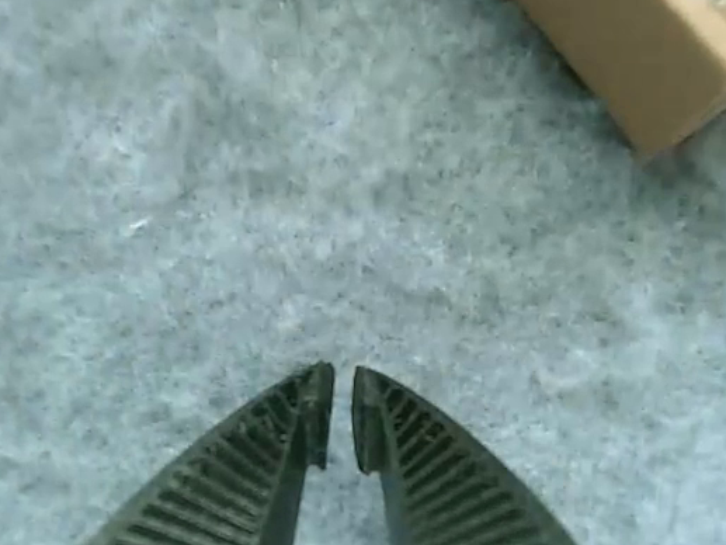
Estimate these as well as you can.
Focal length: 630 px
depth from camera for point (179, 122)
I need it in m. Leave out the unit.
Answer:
0.148
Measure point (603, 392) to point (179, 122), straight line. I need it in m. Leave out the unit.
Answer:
0.112
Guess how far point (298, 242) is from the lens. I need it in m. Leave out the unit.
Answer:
0.142
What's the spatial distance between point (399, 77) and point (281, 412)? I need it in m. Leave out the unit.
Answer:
0.080
